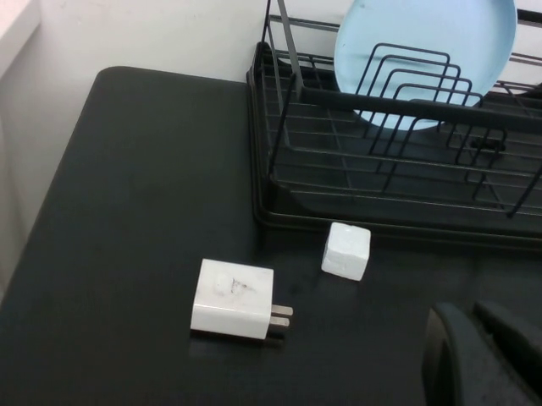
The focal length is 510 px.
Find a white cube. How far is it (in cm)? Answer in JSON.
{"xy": [345, 249], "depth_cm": 44.3}
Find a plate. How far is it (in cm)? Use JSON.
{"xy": [427, 57], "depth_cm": 63.8}
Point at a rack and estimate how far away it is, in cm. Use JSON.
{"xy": [339, 168], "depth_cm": 54.0}
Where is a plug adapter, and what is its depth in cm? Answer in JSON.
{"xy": [234, 299], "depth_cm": 37.3}
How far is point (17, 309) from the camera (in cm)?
37.0
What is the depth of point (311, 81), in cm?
69.2
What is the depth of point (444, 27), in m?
0.624
